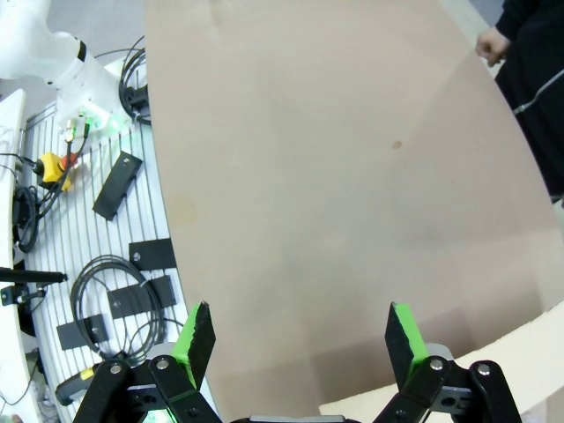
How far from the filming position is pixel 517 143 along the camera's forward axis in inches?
16.40

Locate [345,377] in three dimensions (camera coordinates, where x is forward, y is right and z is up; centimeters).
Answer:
(38.7, 8.5, -21.2)

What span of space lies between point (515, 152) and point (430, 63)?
20.6 cm

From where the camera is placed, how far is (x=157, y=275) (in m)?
0.587

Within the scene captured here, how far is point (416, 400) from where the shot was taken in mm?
71

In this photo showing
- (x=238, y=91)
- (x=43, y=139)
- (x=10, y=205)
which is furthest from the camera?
(x=43, y=139)

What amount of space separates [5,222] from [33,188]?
0.397 feet

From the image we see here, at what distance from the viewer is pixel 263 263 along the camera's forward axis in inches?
16.93

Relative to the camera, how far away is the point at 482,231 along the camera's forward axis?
40.1 cm

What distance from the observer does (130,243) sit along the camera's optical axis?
0.603m

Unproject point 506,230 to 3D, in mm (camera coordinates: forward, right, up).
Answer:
(396, 334, -17)

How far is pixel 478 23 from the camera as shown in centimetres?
143.5

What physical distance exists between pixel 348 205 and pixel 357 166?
60 millimetres

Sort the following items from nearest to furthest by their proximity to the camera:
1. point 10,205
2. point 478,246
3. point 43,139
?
point 478,246 < point 10,205 < point 43,139

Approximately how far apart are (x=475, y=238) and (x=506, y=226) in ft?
0.200

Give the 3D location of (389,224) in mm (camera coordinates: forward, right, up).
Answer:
(420, 145, -7)

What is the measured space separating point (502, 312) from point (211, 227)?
17.52 inches

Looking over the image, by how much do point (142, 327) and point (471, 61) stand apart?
800 mm

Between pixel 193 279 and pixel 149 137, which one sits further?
pixel 149 137

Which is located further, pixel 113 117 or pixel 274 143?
pixel 113 117

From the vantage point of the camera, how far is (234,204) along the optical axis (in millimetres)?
451

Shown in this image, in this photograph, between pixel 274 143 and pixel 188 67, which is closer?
pixel 274 143

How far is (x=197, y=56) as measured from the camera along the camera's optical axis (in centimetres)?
51.5
